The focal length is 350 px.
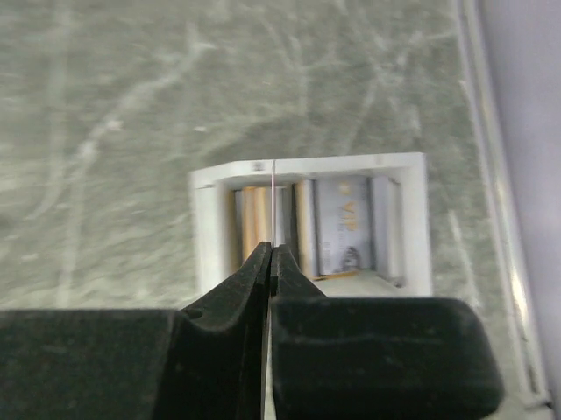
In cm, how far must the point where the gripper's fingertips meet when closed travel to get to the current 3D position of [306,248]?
16.0

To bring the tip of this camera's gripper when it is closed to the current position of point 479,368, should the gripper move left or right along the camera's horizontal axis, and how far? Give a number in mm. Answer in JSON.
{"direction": "right", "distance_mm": 20}

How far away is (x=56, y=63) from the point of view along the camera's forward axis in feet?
1.013

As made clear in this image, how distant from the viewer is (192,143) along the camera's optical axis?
1.049ft

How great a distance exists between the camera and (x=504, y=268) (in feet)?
1.143

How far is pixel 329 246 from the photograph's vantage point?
12.19 inches

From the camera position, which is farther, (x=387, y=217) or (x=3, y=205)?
(x=3, y=205)

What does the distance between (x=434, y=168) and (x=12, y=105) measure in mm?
397

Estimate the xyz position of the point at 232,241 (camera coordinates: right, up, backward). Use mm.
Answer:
(-48, -30, -305)

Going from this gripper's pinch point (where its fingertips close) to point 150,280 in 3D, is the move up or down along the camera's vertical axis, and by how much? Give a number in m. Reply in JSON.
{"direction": "down", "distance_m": 0.051}

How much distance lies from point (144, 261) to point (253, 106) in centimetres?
17.7

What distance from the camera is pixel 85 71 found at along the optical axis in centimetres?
31.1

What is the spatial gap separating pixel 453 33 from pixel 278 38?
0.577 ft

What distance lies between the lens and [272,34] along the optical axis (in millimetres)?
325

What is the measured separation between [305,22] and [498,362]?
39.1 centimetres

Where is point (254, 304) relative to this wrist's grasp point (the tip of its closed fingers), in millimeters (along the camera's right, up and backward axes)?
(-5, -7, 66)

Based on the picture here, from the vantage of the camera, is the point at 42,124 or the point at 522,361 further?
the point at 522,361

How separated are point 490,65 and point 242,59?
26.1 centimetres

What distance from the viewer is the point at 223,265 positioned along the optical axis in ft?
0.947

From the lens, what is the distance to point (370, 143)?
334 mm

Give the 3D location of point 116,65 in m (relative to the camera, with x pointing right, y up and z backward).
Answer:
(-0.157, 0.131, -0.313)

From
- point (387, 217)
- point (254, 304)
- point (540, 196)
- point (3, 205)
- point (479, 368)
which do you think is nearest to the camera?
point (479, 368)

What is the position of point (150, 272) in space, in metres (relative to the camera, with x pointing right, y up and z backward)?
(-0.126, -0.060, -0.318)

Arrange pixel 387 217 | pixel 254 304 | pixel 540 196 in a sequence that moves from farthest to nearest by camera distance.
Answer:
pixel 540 196 > pixel 387 217 > pixel 254 304

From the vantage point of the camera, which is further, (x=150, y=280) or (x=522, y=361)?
(x=522, y=361)

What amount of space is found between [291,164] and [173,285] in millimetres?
166

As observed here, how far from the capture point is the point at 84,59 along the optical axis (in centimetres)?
31.1
